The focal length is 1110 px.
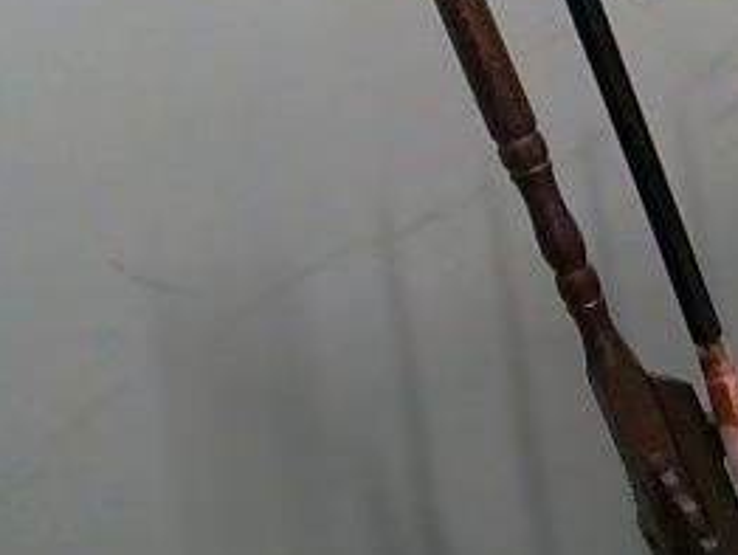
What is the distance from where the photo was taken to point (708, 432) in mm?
272

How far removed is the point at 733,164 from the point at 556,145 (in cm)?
7.1

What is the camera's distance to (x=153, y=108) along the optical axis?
36.6 centimetres

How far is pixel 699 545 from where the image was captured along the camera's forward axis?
24.1 cm

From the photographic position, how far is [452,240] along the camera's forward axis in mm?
392

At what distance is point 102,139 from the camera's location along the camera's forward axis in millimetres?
365

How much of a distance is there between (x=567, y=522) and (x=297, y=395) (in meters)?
0.114

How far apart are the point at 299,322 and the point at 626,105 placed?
147 millimetres

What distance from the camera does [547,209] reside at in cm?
25.0

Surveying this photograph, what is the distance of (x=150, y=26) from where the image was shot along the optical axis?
0.361 meters

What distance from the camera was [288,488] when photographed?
396 mm

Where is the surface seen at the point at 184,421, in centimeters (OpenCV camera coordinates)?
(-6.1, 4.8, 38.6)

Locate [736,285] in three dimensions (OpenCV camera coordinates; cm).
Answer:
(14.0, 0.3, 41.3)

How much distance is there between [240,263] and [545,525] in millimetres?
149

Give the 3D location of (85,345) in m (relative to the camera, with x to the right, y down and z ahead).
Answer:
(-0.091, 0.022, 0.376)

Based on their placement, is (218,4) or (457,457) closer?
(218,4)

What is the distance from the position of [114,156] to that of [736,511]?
0.723 feet

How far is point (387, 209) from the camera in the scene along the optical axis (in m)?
0.386

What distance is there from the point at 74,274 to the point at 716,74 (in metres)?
0.237
